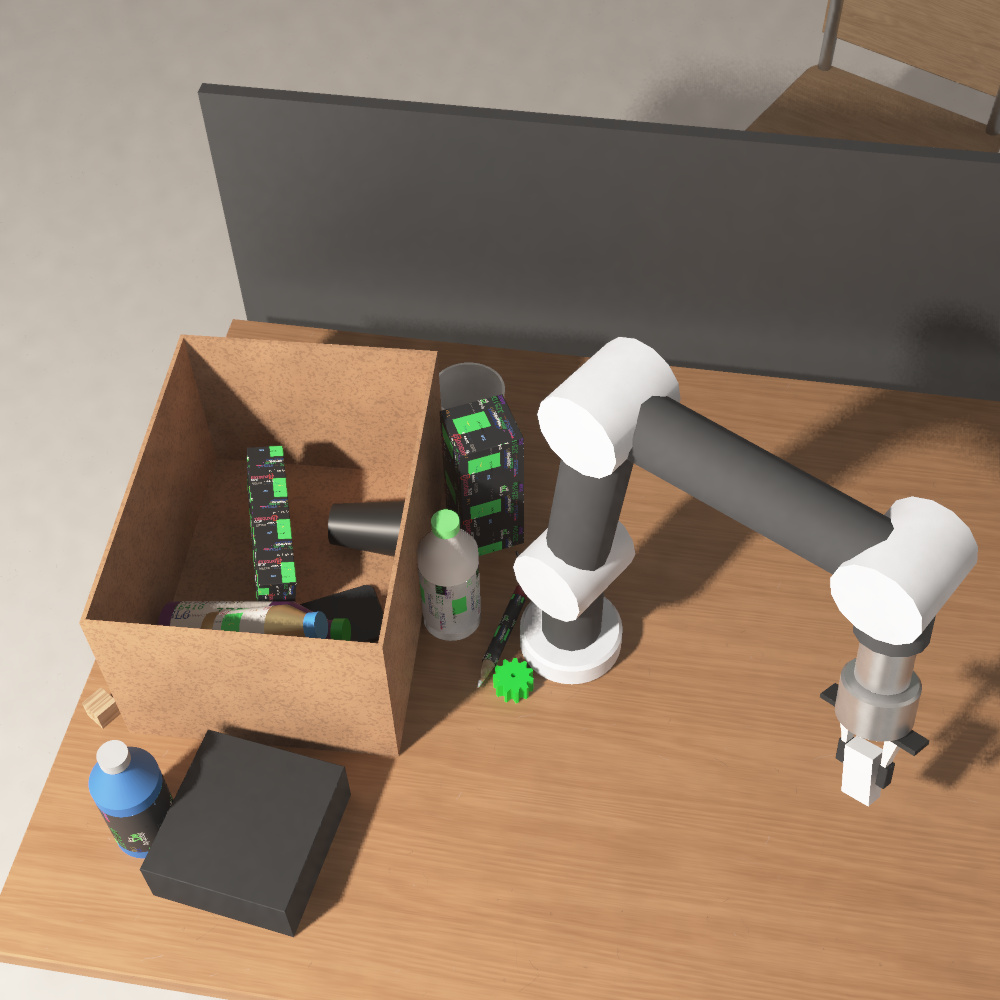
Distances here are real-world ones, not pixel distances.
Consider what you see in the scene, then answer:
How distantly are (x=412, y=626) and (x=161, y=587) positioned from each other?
11.68 inches

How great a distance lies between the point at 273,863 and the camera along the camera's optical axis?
4.418 feet

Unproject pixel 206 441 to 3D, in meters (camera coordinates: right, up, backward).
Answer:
(-0.365, 0.073, -1.705)

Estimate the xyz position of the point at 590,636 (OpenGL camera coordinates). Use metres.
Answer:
(0.100, -0.151, -1.520)

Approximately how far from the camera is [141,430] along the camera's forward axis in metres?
2.911

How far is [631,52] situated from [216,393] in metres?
2.461

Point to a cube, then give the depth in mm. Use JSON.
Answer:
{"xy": [101, 708], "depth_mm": 1502}

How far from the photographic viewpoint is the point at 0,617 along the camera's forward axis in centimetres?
262.0

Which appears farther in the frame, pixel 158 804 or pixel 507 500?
pixel 507 500

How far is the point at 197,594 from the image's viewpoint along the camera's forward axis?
1623 mm

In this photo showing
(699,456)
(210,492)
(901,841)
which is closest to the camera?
(699,456)

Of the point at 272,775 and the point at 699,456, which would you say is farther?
the point at 272,775

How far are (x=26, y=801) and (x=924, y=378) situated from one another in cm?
164.2

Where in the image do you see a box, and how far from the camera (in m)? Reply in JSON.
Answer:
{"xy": [248, 832], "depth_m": 1.367}

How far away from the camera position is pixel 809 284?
179.1 cm

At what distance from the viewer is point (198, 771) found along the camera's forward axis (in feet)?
4.626

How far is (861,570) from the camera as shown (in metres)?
1.152

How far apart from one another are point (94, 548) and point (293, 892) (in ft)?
5.058

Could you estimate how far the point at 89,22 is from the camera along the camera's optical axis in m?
3.870
